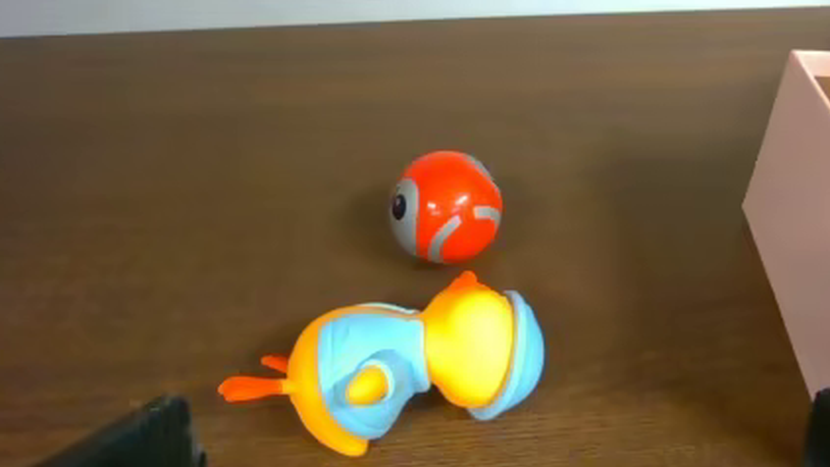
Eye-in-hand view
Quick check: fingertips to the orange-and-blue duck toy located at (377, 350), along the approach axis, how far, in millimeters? Approximately 118 millimeters.
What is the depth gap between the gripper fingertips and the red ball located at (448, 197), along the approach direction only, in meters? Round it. Still 0.21 meters.
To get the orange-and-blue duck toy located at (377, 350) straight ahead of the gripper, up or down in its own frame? The gripper should go down.
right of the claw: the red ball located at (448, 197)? no
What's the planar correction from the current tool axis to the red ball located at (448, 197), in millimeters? It's 30 millimeters left and 63 millimeters down.
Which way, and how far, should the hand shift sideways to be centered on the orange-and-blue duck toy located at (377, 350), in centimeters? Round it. Probably 5 centimeters left.
